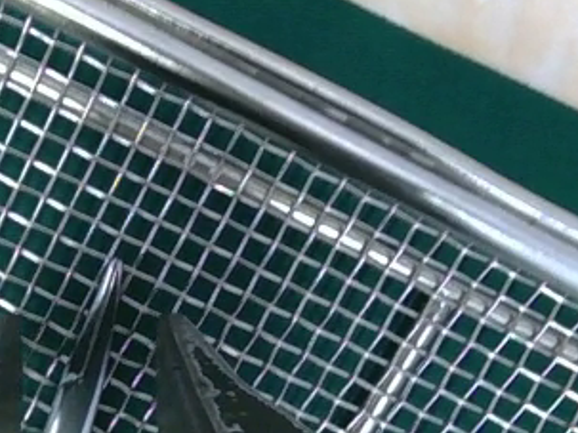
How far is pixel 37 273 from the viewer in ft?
0.472

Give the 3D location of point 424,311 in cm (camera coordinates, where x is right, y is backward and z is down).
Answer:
(2.3, -15.8, 1.7)

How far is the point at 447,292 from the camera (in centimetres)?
15.8

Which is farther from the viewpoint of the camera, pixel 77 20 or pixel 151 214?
pixel 151 214

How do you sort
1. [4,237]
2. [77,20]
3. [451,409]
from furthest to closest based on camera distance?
[451,409]
[4,237]
[77,20]

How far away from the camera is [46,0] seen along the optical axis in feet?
0.251

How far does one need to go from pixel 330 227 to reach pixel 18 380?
0.200 ft

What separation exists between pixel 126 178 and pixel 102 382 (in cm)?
3.9

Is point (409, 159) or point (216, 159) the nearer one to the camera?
point (409, 159)

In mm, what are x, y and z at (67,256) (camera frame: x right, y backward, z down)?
(-40, -145, 7)

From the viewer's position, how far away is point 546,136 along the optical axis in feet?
0.518

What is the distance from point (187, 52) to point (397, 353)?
0.093 meters

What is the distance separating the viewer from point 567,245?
9.3cm

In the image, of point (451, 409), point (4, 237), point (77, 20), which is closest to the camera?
point (77, 20)

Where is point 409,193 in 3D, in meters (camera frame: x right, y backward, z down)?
(0.012, -0.090, -0.002)

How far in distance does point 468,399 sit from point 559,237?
0.253 ft

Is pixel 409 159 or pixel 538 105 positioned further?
pixel 538 105

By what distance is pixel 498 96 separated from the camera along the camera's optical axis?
0.155m

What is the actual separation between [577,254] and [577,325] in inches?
2.94

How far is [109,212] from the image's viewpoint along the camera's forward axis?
145 mm

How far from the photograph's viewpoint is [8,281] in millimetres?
144

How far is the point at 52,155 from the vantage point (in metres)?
0.141

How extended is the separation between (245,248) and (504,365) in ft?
0.174
